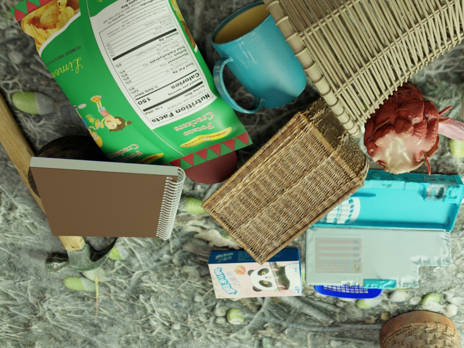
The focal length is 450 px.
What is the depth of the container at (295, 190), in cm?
58.9
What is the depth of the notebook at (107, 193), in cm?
62.1
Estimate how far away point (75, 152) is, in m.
0.608
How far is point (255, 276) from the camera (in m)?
0.763
